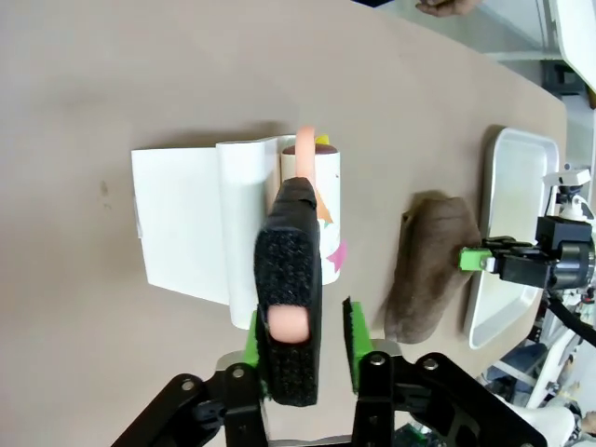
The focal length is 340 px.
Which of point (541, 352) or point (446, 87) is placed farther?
point (541, 352)

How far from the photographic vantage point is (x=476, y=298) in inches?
18.62

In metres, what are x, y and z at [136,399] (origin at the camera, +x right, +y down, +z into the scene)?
(-0.156, 0.147, 0.261)

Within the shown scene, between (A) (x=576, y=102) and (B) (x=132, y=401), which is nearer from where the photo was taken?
(B) (x=132, y=401)

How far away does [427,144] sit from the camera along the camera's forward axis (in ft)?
1.185

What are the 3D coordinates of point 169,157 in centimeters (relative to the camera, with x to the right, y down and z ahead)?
(-8.7, -5.3, 19.8)

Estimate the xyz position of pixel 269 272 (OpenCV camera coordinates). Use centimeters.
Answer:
(-1.0, 0.9, 9.8)

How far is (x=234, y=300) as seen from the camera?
0.617 feet

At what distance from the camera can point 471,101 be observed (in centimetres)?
38.8

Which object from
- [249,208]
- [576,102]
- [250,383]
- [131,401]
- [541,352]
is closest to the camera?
[250,383]

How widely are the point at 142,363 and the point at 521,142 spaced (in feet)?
2.040

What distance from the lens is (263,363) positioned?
11.5 centimetres

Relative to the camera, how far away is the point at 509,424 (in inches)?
2.74

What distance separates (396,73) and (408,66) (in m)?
0.022

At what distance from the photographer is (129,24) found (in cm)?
18.4

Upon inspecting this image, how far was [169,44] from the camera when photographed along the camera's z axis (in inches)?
8.01

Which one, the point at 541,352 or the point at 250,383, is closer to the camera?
the point at 250,383

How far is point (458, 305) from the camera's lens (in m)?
0.489

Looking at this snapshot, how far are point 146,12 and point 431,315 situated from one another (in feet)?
1.328

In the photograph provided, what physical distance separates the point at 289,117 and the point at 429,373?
0.232m

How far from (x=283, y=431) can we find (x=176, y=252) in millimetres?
278

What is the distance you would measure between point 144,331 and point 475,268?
0.339 meters

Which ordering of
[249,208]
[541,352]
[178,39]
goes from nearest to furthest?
[249,208] < [178,39] < [541,352]
